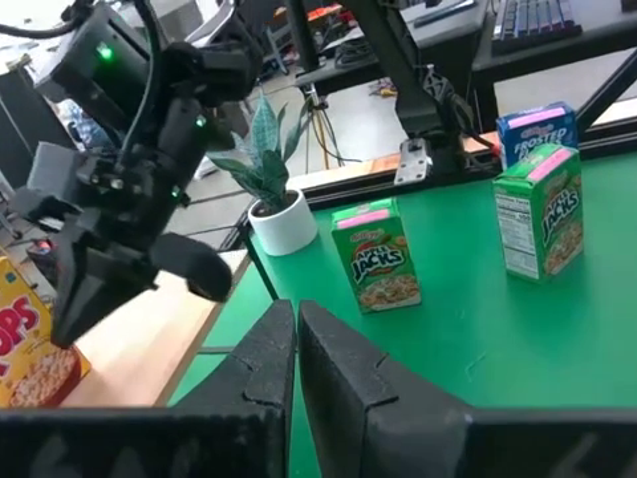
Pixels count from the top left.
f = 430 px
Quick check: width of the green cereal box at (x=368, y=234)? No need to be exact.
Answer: 3 inches
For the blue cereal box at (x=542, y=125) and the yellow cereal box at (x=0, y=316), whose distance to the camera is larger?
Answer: The blue cereal box
